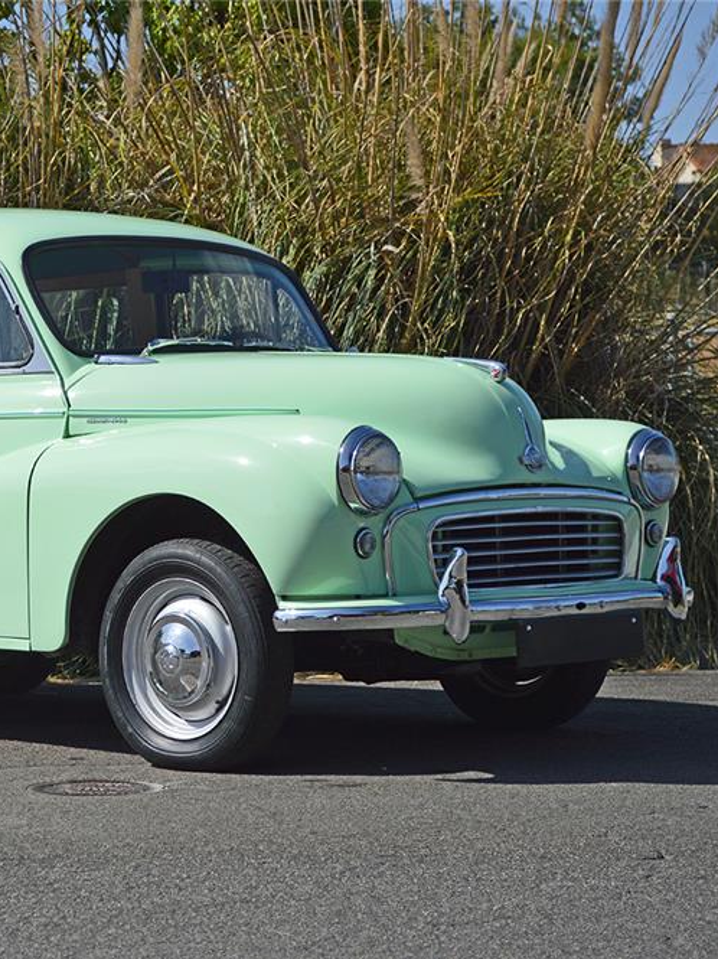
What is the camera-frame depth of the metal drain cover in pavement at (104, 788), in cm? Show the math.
Opposite edges: (31, 787), (161, 787)
Actual size across the line of sight: about 38.8 cm
Size in the image = 161 - 31 = 130 px
Focal length: about 3360 px
Depth = focal length * actual size / size in the image = 3360 * 38.8 / 130 = 1002.8 cm
